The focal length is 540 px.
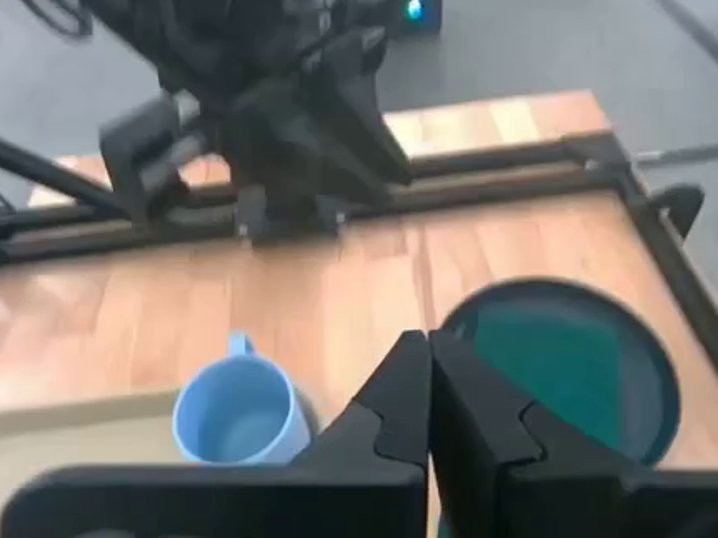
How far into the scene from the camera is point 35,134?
7.082 ft

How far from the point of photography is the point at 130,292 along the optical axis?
0.58 meters

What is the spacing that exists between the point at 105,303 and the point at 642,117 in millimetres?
2045

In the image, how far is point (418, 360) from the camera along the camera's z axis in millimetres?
91

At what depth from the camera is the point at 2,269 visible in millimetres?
621

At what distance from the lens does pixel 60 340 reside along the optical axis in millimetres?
547

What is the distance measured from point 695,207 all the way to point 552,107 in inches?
9.35

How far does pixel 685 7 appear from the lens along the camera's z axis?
2495 millimetres

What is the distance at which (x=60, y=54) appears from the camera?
2.57m

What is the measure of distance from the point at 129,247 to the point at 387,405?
605 millimetres

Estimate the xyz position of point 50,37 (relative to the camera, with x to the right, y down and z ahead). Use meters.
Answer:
(-1.533, -1.152, 2.692)

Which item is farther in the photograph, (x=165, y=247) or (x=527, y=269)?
(x=165, y=247)

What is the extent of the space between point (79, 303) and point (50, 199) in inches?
6.85

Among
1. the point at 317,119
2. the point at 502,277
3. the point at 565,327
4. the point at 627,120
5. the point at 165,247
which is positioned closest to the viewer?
the point at 317,119

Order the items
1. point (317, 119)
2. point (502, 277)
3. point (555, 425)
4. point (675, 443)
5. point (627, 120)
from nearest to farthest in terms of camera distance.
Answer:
point (555, 425), point (317, 119), point (675, 443), point (502, 277), point (627, 120)

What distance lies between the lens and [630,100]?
2065 mm

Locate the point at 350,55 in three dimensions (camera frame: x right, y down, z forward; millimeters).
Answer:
(-4, -107, 269)

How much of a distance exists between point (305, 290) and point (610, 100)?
195.3 centimetres

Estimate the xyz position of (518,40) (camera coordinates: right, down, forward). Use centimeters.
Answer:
(71.4, -101.8, 238.3)

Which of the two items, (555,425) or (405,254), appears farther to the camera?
(405,254)

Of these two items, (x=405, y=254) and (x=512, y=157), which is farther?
(x=512, y=157)

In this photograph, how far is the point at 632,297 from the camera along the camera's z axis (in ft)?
1.67

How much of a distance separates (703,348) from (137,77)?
2.46m
